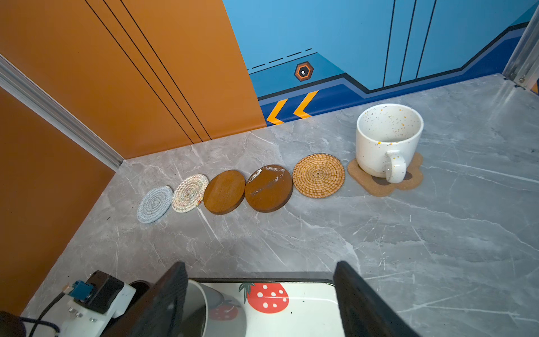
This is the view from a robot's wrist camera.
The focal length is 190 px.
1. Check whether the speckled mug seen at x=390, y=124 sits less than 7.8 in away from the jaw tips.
No
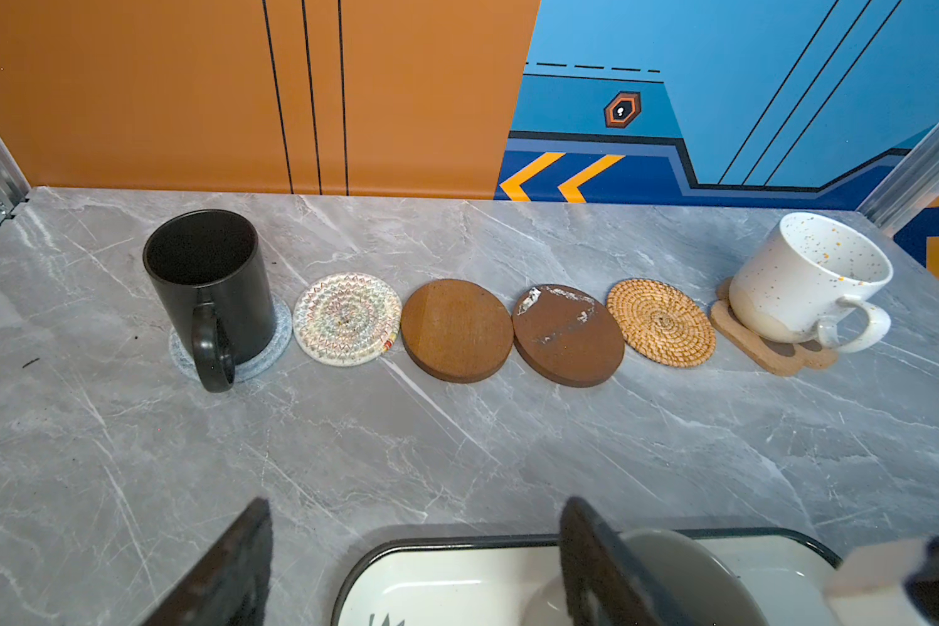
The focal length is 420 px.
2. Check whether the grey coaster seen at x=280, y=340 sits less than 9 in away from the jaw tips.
No
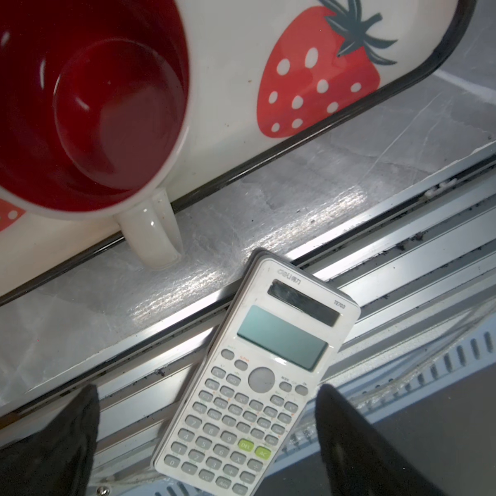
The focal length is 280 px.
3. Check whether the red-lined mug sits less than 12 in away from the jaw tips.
Yes
